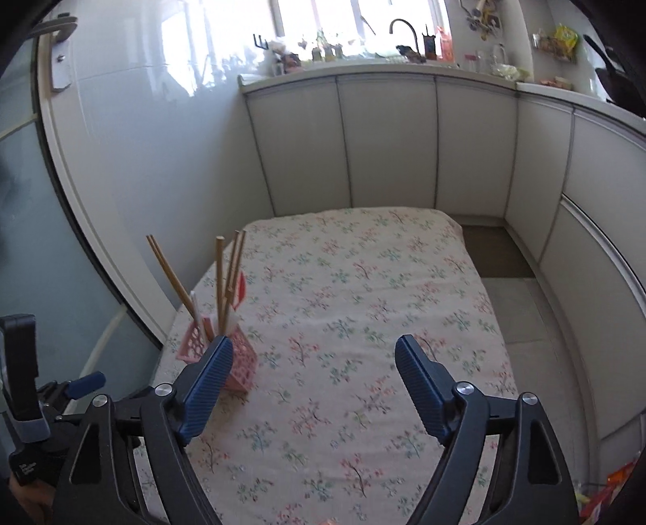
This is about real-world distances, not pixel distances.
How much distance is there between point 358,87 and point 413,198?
21.89 inches

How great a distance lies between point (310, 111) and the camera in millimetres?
878

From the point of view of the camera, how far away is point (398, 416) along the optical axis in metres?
0.277

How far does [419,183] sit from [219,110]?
2.905ft

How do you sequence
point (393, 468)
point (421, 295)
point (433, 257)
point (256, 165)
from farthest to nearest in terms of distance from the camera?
point (256, 165) > point (433, 257) > point (421, 295) > point (393, 468)

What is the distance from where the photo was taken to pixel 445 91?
69.1cm

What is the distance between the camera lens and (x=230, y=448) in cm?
26.6

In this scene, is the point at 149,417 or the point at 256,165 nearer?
the point at 149,417

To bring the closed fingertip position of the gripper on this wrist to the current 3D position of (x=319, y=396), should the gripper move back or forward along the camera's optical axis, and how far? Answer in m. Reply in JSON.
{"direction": "forward", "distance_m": 0.189}

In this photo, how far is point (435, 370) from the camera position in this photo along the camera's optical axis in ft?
0.262

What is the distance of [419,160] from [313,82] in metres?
0.556

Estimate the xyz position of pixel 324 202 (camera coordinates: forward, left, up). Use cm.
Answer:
(116.1, -4.1, 34.0)

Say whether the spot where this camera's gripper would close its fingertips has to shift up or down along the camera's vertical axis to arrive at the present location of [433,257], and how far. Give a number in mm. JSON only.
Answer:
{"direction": "up", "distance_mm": 70}

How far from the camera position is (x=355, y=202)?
112.6 cm

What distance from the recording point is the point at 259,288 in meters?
0.511

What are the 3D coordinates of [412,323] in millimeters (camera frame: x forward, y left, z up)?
(383, -161, -83)

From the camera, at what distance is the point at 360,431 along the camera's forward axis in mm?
270

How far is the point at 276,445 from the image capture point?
26.9 cm

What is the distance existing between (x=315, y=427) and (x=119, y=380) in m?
0.345

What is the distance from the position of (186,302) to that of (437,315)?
0.392 meters

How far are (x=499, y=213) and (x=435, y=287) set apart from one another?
0.938 m

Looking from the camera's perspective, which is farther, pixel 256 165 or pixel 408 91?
pixel 256 165

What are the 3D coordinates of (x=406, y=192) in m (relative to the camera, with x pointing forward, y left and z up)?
(1.036, -0.417, 0.367)

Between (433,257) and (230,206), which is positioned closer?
(433,257)

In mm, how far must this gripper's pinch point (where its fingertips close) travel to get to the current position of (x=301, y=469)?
240

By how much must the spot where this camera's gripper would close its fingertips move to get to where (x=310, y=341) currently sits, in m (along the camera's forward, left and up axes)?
(0.263, 0.009, -0.074)

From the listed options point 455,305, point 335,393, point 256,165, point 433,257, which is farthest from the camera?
point 256,165
